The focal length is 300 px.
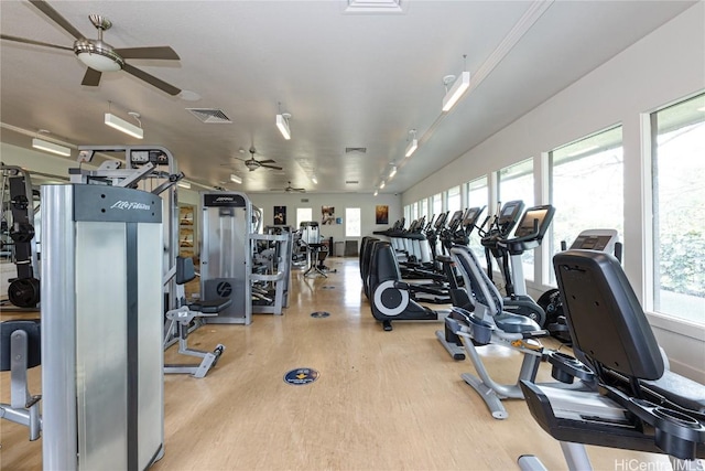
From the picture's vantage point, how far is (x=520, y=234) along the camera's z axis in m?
3.40

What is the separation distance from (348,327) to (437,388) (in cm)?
175

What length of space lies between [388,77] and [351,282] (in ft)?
15.7

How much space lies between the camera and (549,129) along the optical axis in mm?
4195

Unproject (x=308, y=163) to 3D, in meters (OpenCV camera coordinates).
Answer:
(-1.20, -1.98, 8.35)

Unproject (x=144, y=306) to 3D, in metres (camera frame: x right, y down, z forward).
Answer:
(-0.98, 0.33, 1.43)

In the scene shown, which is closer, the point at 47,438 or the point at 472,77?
the point at 47,438

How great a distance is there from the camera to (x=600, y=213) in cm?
359

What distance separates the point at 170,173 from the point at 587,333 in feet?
11.8

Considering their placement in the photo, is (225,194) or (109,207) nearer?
(109,207)

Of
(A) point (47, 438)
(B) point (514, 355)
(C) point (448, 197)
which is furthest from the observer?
(C) point (448, 197)

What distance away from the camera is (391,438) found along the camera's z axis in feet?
5.97

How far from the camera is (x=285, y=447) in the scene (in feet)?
5.71

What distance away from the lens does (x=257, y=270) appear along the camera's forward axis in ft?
17.9

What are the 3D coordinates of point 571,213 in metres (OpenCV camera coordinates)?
(2.96, -0.30, 4.09)

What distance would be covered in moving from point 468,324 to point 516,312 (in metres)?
1.43

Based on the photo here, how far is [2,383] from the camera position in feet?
8.25

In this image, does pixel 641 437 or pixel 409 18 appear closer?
pixel 641 437

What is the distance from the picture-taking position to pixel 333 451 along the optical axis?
1.71 meters

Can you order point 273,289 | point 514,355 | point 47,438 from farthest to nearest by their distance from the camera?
point 273,289 > point 514,355 > point 47,438

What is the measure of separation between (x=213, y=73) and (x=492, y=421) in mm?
4312

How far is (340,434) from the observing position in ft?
6.09

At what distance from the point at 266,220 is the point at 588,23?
13672 millimetres
